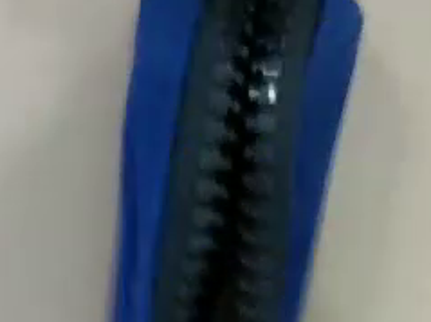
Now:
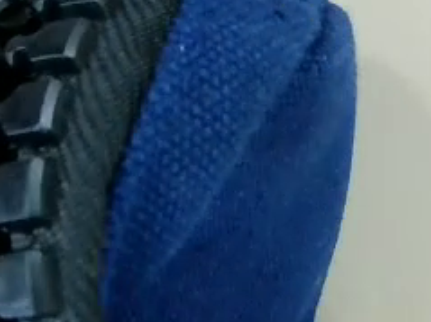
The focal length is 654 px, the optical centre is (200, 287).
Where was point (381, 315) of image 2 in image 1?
[342, 197]
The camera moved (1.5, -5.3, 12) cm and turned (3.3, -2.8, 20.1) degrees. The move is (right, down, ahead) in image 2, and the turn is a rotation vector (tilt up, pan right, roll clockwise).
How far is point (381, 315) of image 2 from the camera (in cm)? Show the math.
Match in image 1: (342, 197)
Lens distortion: too large to triangulate
Depth ≈ 16.4 cm
